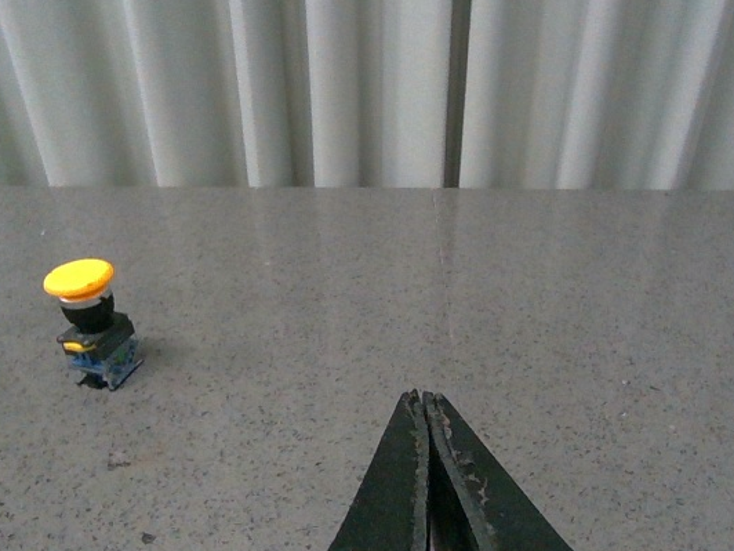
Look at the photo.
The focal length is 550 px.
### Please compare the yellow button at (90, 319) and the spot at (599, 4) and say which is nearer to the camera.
Pretty sure it's the yellow button at (90, 319).

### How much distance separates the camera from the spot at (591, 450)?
I'd estimate 0.297 meters.

